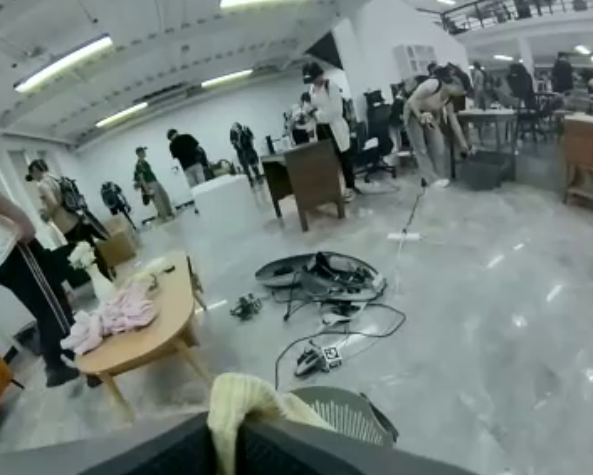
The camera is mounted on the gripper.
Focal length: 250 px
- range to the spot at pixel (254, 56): 15ft
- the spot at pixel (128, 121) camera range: 14ft
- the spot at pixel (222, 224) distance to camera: 10ft
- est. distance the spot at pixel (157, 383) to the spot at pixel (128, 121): 17ft
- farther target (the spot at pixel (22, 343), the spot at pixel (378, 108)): the spot at pixel (378, 108)
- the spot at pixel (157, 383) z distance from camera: 3ft
